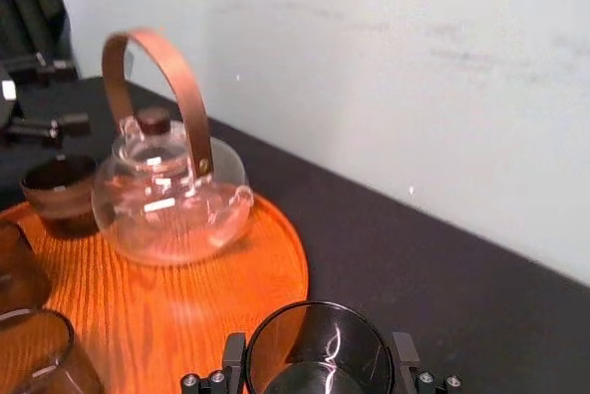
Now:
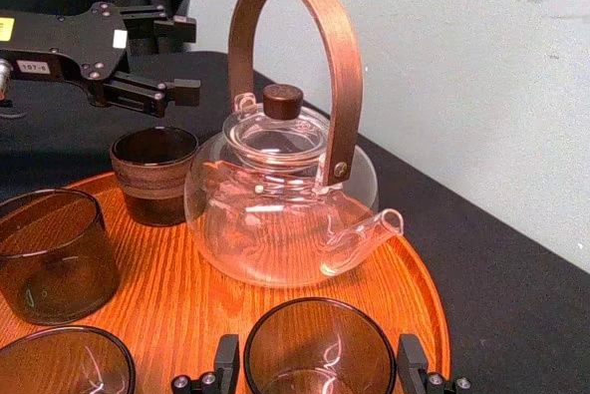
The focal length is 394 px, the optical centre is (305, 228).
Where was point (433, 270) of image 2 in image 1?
[304, 229]
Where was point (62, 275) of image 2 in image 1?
[2, 291]
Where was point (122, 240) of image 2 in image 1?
[47, 255]
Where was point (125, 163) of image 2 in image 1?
[36, 192]
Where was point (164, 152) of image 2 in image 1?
[69, 176]
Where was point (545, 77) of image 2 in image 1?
[359, 69]
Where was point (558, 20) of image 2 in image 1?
[356, 28]
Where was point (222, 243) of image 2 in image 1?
[134, 240]
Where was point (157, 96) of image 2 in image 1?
[53, 134]
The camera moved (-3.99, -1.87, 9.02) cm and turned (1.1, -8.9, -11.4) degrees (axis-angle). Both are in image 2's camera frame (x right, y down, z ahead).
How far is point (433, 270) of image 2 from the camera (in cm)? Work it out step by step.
Same point in image 1: (304, 229)
Lens distortion: small
Without the rotation = (304, 229) rotated by (-1.1, 8.9, 11.4) degrees = (364, 242)
Parallax in x = 364 - 433 = -69 px
Pixels from centre = 364 - 305 = 59 px
Depth = (focal length * move right - pixels from centre * move ahead) / parallax = (394 * (-3.99) - 59 * 9.02) / (-69) = (-1572.06 - 532.18) / (-69) = -2104.24 / (-69) = 30.5 cm
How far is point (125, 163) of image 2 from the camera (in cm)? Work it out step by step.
Same point in image 1: (36, 192)
Lens distortion: small
Without the rotation = (36, 192) rotated by (-1.1, 8.9, 11.4) degrees = (128, 160)
Parallax in x = 128 - 125 = 3 px, too small to triangulate
Estimated depth: about 28.7 cm
